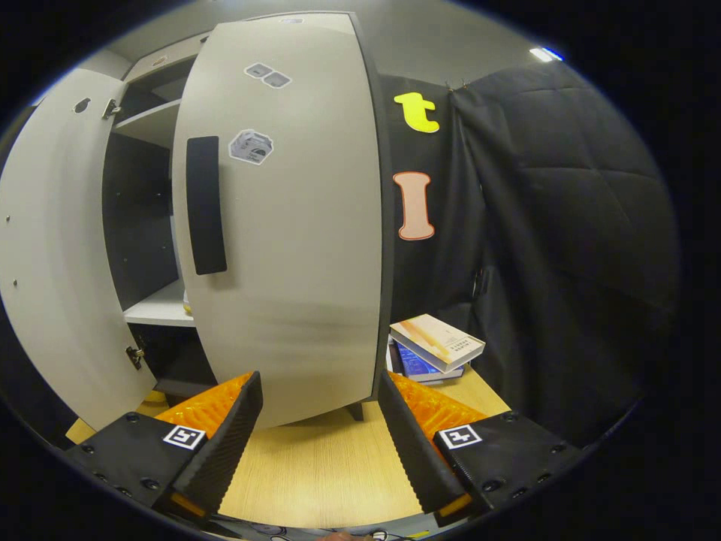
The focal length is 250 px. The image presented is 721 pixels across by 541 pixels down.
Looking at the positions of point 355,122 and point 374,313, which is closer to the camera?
point 355,122

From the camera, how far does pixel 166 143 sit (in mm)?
384

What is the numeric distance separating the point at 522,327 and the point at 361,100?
3.112ft

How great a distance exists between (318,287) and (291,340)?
8.4cm

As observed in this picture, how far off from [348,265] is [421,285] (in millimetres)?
700

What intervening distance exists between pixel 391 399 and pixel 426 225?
860 millimetres

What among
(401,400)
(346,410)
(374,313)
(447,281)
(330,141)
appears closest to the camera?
(401,400)

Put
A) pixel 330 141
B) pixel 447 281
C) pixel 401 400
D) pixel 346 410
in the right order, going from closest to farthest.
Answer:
pixel 401 400 → pixel 330 141 → pixel 346 410 → pixel 447 281

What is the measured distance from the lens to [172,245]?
0.513m

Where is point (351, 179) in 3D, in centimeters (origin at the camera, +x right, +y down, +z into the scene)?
(-0.8, -12.3, 26.6)

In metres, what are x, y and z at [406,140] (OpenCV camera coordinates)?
(0.206, -0.584, 0.814)

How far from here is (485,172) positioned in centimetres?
81.4

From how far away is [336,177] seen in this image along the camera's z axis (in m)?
0.257

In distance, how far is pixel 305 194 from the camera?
246 millimetres

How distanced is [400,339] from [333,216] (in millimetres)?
543

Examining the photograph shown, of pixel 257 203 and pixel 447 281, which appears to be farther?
pixel 447 281

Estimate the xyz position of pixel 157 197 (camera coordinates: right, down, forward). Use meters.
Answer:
(-0.511, -0.226, 0.423)

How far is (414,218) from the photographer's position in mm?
868

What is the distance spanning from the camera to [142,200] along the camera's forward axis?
0.363 metres

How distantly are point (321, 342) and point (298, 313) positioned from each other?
2.35 inches

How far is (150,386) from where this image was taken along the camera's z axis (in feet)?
0.984

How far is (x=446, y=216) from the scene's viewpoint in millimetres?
913

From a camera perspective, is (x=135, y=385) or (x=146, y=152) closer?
(x=135, y=385)
